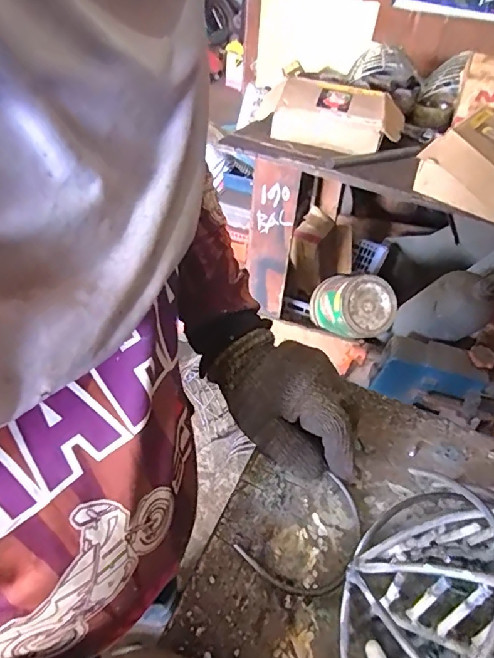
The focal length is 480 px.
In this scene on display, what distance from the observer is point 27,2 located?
15.4cm

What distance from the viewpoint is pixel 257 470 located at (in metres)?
0.406

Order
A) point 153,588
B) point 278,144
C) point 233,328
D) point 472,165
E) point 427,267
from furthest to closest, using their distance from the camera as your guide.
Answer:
point 427,267 → point 278,144 → point 472,165 → point 233,328 → point 153,588

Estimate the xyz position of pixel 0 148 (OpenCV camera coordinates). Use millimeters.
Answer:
(-88, -65, 170)

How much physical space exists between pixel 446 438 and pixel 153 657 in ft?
0.997

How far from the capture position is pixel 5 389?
186mm

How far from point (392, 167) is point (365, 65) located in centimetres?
63.6

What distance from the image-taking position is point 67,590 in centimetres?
26.1

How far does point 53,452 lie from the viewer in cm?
25.0

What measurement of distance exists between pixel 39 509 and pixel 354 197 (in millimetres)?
1970

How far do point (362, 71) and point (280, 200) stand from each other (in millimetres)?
631

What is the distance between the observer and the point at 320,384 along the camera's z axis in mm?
387

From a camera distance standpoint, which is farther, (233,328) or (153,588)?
(233,328)

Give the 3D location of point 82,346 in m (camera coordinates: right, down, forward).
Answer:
(-0.070, 0.007, 0.201)

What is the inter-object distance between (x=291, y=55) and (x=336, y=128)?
3.232 ft

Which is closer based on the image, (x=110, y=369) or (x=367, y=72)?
(x=110, y=369)

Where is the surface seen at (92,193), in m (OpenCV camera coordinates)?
(-0.064, -0.056, 0.196)

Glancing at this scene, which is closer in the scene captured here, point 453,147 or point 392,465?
point 392,465

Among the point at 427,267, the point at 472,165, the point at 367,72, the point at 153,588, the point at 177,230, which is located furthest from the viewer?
the point at 427,267

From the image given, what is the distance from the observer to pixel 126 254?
0.721 feet

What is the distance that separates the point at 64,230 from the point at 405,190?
3.165 feet

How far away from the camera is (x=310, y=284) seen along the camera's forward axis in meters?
1.608

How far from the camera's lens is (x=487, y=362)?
3.610ft
